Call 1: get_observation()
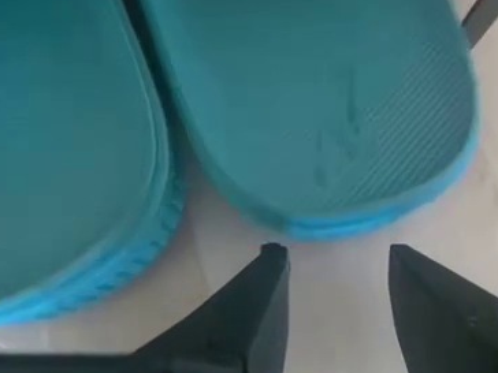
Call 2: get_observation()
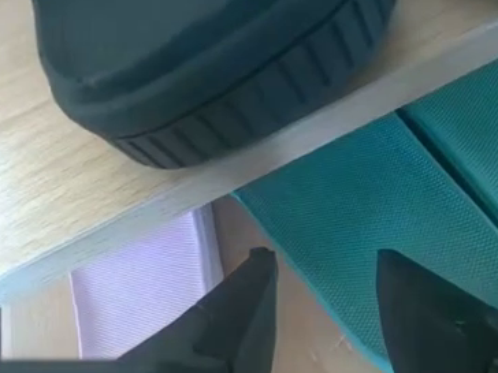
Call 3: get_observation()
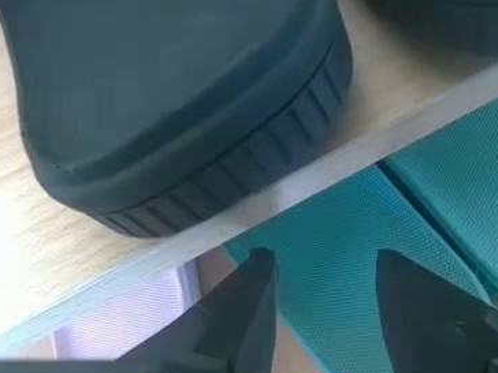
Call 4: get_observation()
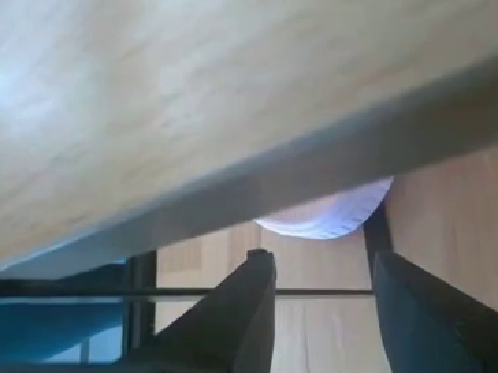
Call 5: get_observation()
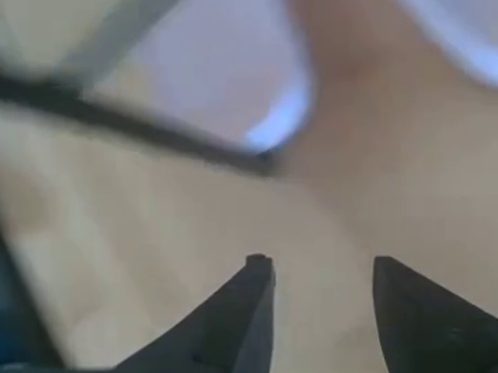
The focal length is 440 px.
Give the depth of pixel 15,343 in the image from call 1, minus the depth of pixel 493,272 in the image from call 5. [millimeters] -54
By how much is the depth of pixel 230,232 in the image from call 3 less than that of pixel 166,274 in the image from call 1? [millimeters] 21
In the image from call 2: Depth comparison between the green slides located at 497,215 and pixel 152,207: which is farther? green slides located at 497,215
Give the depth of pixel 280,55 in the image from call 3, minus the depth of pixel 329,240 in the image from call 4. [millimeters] -129
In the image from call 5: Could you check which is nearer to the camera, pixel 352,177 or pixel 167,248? pixel 352,177
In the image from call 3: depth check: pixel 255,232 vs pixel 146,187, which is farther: pixel 255,232
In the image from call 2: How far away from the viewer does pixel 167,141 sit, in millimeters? 80
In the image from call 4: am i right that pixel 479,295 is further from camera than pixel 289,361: No
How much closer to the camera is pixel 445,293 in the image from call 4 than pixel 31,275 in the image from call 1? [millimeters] 32
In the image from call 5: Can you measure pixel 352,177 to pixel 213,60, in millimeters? 111
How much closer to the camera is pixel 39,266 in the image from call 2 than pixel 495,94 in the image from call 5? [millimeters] 78
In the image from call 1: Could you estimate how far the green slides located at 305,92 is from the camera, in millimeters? 117
